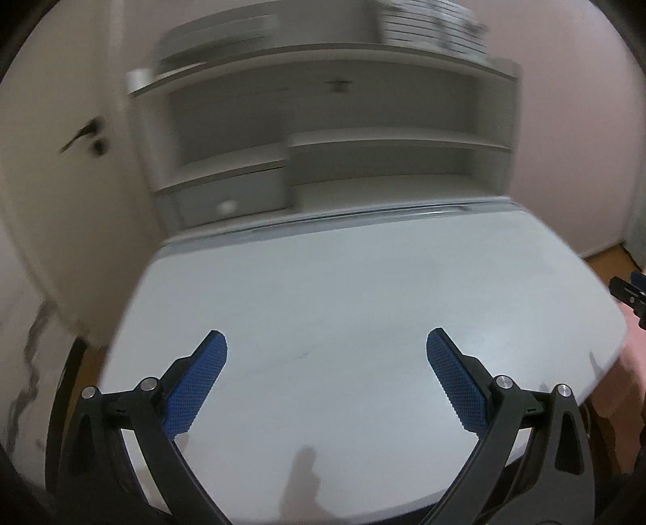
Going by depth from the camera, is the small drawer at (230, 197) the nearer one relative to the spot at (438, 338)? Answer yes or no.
No.
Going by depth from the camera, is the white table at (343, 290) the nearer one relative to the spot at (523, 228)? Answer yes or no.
Yes.
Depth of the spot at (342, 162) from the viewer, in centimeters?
Roughly 53.3 centimeters from the viewpoint.
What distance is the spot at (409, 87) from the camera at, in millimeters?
Roughly 432 millimeters from the viewpoint.
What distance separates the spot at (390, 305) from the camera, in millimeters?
The depth is 263 millimeters.
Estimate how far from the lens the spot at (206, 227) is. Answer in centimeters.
43.3 centimeters or so.
